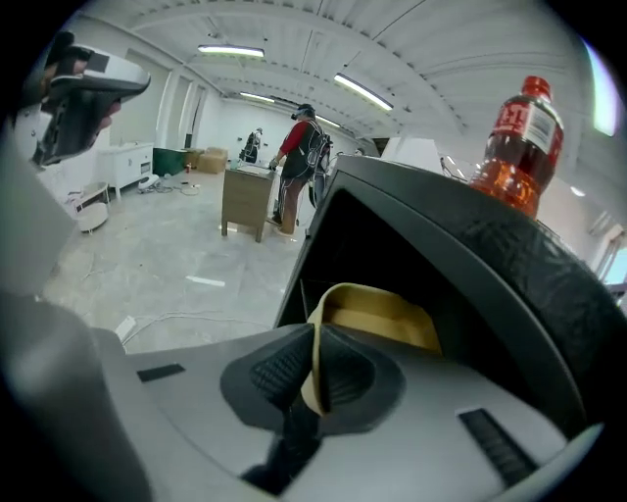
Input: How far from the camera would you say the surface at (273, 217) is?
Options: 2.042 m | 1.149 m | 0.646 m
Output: 2.042 m
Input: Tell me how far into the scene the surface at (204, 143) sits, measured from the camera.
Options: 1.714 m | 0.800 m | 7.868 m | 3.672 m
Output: 3.672 m
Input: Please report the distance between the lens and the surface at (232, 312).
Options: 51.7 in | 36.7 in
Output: 36.7 in
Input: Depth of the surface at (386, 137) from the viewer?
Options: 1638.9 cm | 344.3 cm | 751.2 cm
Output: 344.3 cm
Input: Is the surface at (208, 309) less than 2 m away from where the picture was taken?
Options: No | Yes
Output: Yes
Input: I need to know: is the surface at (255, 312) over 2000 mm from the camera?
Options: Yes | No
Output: No
